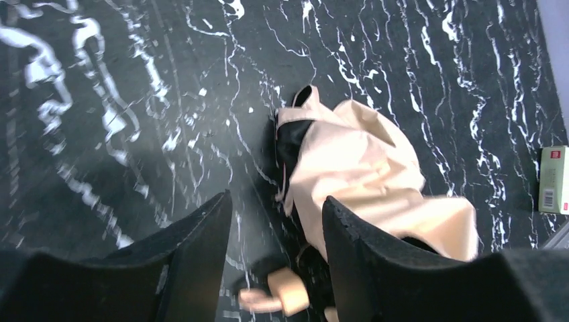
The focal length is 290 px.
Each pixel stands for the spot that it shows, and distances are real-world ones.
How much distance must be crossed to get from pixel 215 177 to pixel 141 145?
70 mm

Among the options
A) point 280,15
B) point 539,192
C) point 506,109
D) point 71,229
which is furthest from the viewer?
point 539,192

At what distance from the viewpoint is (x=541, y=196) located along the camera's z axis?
0.491 meters

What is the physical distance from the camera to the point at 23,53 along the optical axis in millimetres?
216

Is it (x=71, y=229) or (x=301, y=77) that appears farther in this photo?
(x=301, y=77)

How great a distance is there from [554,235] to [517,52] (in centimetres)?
34.0

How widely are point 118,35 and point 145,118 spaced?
7.1cm

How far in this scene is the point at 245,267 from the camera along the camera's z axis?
0.289m

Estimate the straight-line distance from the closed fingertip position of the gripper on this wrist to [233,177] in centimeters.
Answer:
14.0

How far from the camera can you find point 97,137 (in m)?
0.236

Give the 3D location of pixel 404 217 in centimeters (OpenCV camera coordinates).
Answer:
(10.8, 4.6, 25.0)

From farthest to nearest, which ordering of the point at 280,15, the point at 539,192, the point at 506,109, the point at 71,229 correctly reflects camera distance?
the point at 539,192, the point at 506,109, the point at 280,15, the point at 71,229

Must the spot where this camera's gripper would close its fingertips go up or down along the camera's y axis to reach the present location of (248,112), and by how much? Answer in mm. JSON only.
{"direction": "up", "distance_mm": 69}

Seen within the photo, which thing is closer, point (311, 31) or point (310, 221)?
point (310, 221)

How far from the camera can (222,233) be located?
0.424ft

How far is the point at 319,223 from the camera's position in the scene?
0.732 feet

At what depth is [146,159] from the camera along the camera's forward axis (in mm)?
251

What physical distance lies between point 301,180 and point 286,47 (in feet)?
0.492

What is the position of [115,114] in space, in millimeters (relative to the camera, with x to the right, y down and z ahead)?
(-137, -41, 241)

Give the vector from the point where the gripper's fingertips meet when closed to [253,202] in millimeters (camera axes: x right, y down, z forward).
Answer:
(-24, 21, 142)

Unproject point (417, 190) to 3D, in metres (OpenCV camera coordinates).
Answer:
(0.134, 0.025, 0.279)

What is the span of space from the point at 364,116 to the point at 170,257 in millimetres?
293

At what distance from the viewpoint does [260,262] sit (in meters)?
0.296

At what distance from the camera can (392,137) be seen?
311 mm

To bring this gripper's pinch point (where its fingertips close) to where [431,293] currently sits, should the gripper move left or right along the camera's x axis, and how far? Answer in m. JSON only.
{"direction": "right", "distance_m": 0.028}

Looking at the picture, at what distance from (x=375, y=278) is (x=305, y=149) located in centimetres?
18.3

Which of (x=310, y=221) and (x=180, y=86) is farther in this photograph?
(x=180, y=86)
